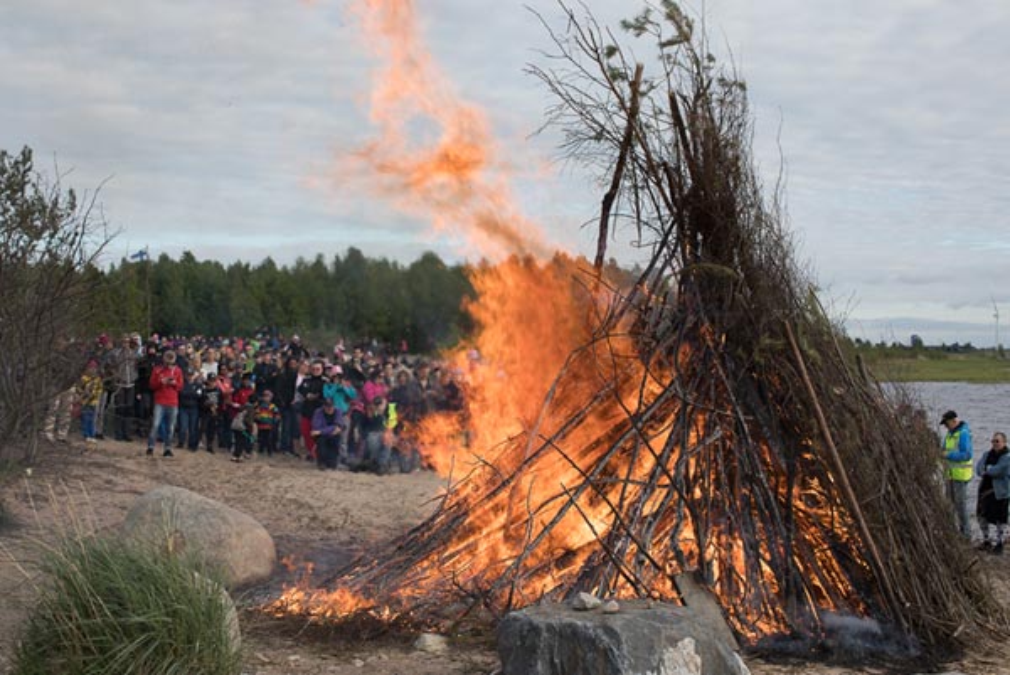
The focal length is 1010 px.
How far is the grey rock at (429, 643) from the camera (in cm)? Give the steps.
Opposite edges: (415, 641), (448, 647)
Real span ≈ 23.6 cm
Span in the image = √((448 − 415)² + (647 − 641)²) = 34 px
Depth = focal length × real span / span in the image = 1010 × 23.6 / 34 = 701.1 cm
